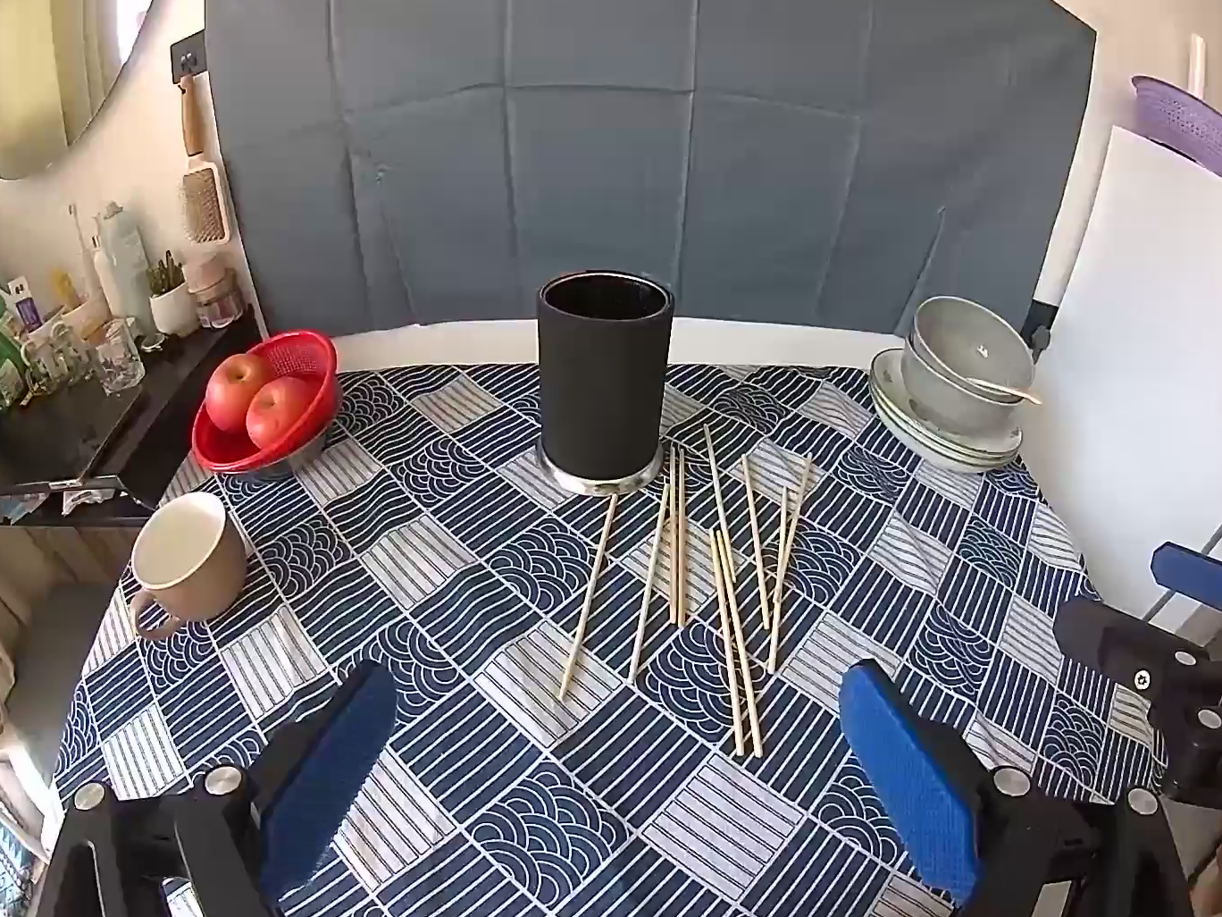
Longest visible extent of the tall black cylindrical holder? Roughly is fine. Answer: Roughly 20 cm
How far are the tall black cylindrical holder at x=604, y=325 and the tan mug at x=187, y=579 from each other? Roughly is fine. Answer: Roughly 36 cm
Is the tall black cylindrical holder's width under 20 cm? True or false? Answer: True
